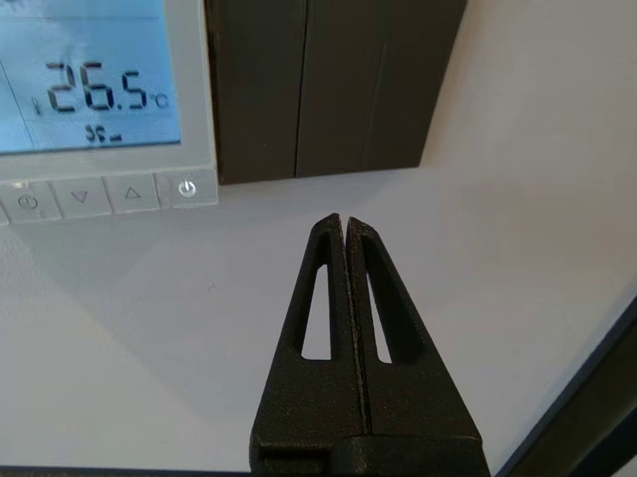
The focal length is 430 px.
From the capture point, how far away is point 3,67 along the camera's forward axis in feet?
0.368

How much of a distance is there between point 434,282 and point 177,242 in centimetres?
14.4

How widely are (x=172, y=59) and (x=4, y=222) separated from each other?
7.7 centimetres

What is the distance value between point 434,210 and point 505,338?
0.158 meters

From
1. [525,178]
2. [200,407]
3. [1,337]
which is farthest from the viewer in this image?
[200,407]

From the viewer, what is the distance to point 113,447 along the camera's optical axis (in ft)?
0.812

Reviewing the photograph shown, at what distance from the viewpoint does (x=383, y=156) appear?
0.173m

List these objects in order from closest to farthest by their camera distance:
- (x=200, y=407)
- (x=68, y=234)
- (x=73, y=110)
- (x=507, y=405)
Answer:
(x=73, y=110), (x=68, y=234), (x=200, y=407), (x=507, y=405)

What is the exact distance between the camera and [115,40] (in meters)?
0.114

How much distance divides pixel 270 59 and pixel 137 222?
0.268 feet

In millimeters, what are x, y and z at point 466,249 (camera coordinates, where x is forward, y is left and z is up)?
(238, -81, -6)

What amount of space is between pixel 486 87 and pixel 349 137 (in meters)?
0.066

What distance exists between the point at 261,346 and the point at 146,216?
0.103 meters

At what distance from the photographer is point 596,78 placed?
0.196 meters

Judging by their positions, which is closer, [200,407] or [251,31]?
[251,31]

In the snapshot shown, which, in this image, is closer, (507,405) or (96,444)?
(96,444)

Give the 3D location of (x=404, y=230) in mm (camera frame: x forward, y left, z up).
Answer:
(214, -42, 4)

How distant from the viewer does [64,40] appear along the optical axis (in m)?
0.112

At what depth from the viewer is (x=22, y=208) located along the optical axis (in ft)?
0.443

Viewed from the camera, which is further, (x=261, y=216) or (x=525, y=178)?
(x=525, y=178)

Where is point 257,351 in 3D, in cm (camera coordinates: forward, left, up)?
(23.7, 3.4, -6.3)

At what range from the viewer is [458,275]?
0.251 m

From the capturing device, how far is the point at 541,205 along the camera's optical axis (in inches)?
9.27
